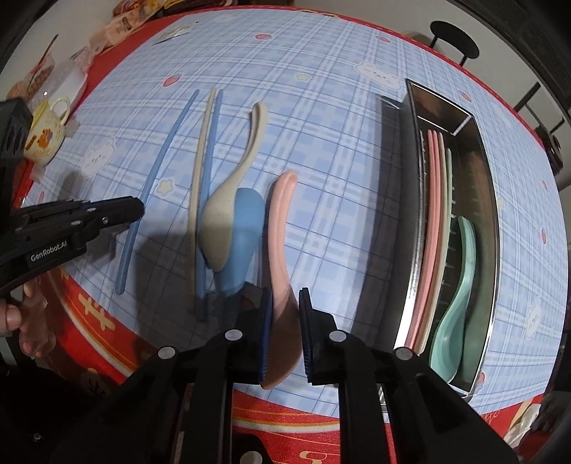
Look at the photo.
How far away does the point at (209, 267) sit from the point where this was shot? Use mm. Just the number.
151
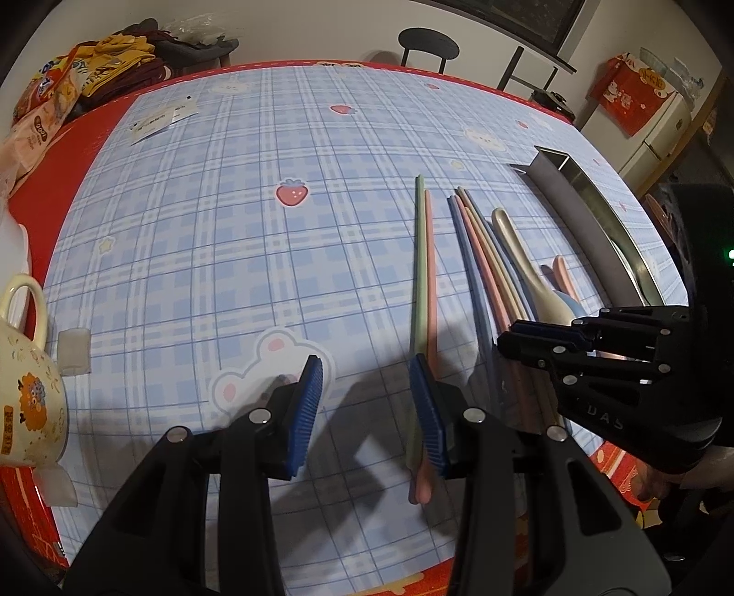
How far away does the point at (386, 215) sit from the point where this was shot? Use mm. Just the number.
206
